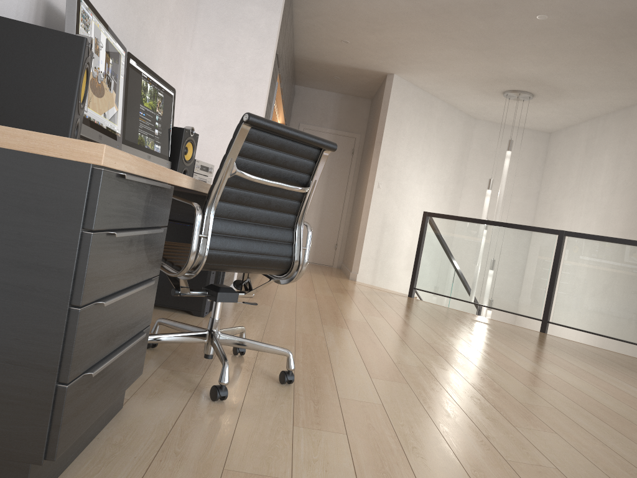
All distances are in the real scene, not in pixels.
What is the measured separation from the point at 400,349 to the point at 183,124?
223 cm

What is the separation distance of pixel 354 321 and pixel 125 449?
8.91 feet

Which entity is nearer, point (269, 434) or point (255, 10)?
point (269, 434)

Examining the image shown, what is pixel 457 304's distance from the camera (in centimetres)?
720

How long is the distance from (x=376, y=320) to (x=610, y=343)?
349 cm

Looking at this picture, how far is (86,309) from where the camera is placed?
44.1 inches

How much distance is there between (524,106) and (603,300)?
3.41 metres

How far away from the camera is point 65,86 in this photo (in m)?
1.57

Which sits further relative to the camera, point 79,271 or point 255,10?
point 255,10

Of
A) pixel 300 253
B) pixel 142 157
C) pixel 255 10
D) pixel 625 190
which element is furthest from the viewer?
pixel 625 190

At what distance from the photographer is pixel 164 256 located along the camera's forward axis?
207 centimetres

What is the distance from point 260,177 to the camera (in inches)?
80.0

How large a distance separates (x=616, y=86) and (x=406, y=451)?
5.72 m

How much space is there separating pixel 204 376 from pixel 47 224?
1234mm

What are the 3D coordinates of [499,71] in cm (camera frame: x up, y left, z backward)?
(189, -204, -622)

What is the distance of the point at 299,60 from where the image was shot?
721cm

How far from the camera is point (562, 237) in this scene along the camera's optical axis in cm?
527

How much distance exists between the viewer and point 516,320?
347 inches

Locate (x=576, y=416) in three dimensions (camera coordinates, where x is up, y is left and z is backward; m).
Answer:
(-0.82, -1.19, -2.54)

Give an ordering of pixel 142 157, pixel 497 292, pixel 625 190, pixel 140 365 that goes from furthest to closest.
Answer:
pixel 625 190 > pixel 497 292 > pixel 142 157 > pixel 140 365

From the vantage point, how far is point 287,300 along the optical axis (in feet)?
14.6

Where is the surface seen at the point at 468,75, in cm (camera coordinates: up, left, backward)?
(195, -179, -658)

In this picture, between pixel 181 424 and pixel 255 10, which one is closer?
pixel 181 424
